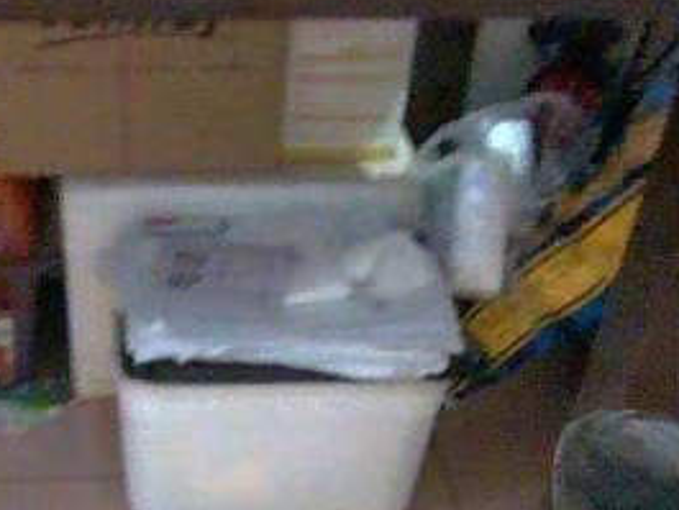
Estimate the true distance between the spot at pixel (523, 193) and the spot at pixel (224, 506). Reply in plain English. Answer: The straight-line distance between the spot at pixel (523, 193) and the spot at pixel (224, 506) is 17.3 inches.
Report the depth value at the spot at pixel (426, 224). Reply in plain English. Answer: The camera sees the spot at pixel (426, 224) at a depth of 44.4 inches.
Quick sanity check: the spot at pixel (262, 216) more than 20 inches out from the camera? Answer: Yes.
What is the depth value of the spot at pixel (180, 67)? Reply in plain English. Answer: In camera coordinates, the spot at pixel (180, 67) has a depth of 41.3 inches.
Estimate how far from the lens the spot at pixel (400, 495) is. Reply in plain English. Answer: From the viewpoint of this photo, the spot at pixel (400, 495) is 42.3 inches away.
